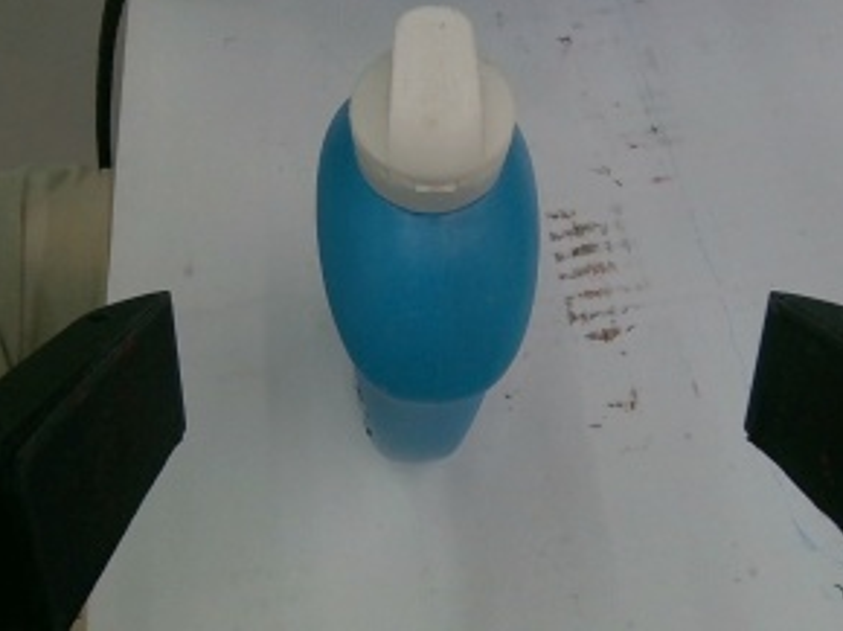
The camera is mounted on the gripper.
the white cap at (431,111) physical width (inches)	1.2
